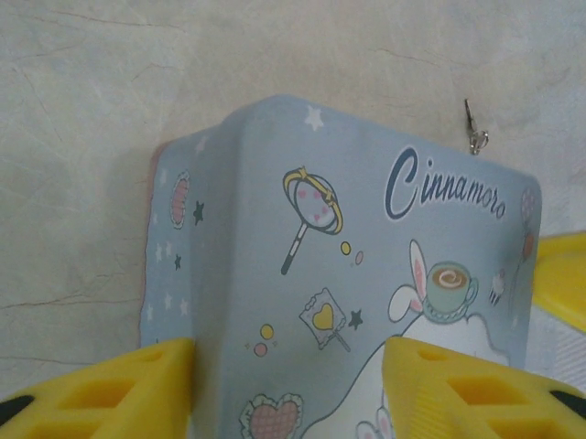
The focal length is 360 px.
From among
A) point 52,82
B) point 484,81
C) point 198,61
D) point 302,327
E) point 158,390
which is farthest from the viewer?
point 484,81

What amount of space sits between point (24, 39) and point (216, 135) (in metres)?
0.078

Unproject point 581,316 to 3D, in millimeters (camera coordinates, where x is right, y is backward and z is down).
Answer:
(103, -124, 34)

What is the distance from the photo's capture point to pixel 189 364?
0.085 m

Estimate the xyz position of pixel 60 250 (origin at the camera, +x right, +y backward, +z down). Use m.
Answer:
(-0.078, -0.122, 0.010)

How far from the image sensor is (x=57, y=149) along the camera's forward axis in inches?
4.72

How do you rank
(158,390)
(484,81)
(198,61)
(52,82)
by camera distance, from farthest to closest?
1. (484,81)
2. (198,61)
3. (52,82)
4. (158,390)

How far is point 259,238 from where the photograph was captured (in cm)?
8.1

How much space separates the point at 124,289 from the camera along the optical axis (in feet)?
0.445

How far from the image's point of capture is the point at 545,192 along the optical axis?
1.241 feet

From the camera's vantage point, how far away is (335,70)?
0.627 feet

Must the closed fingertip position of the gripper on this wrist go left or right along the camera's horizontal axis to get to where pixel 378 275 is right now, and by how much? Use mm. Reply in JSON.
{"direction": "right", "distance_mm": 26}

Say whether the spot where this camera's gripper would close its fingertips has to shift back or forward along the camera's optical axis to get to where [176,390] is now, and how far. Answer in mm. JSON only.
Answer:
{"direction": "back", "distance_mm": 17}

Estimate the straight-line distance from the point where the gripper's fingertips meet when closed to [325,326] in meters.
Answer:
0.012

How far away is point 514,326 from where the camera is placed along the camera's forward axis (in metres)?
0.168

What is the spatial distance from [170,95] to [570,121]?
0.467m

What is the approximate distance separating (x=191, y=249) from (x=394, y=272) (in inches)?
2.40

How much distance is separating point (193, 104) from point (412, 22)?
0.164 m

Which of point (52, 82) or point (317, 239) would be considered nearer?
point (317, 239)

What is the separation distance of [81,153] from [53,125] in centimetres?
1.2

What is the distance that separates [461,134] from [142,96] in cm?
23.1

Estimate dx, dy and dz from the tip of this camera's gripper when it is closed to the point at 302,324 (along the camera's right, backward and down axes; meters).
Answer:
(0.003, 0.003, -0.009)

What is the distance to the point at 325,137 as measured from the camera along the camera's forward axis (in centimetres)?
9.0

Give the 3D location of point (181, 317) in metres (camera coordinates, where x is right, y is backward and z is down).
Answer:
(-0.030, -0.102, 0.028)

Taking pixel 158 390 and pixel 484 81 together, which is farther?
pixel 484 81

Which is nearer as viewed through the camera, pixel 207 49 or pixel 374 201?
pixel 374 201

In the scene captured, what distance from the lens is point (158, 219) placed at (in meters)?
0.129
